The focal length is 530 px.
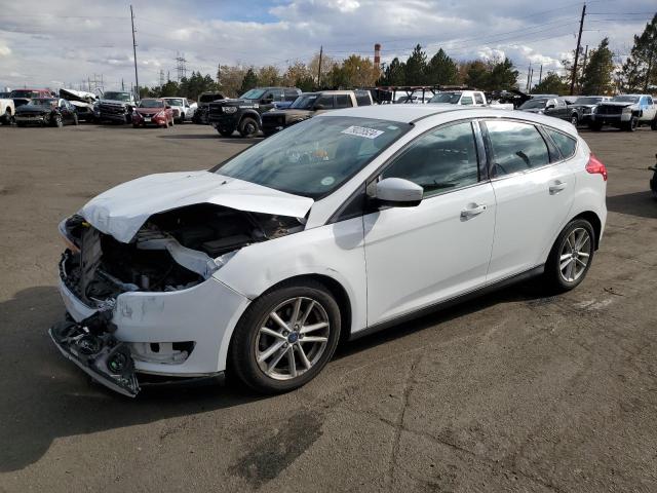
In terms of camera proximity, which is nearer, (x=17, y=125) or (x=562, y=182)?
(x=562, y=182)

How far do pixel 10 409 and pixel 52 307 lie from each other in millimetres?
1557

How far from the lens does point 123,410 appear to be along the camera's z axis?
310 cm

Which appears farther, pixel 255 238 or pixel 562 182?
pixel 562 182

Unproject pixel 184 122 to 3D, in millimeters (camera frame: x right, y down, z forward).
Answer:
(-9861, -8458, 36500)

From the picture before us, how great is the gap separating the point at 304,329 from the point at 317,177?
3.39 feet

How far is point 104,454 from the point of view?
272 centimetres

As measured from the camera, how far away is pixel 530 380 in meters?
3.44

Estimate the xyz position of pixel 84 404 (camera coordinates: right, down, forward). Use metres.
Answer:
(-1.44, 0.93, 3.15)

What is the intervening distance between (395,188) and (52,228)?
5.55 m

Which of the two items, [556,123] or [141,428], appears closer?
[141,428]

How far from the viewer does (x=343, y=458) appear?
2.70m

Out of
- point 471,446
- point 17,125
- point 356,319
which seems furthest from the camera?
point 17,125

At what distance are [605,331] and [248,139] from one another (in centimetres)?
2040

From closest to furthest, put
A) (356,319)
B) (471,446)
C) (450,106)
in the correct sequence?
(471,446) < (356,319) < (450,106)

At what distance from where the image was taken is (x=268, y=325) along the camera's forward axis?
3115 mm

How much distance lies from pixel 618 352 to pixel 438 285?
138 centimetres

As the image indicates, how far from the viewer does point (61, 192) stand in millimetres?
9617

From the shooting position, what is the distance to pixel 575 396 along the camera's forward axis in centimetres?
325

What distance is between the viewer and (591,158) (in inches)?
192

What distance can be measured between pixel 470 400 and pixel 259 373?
4.18 feet

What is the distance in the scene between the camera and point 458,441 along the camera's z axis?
111 inches

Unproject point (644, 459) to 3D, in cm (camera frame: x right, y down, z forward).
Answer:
(159, 107, 269)
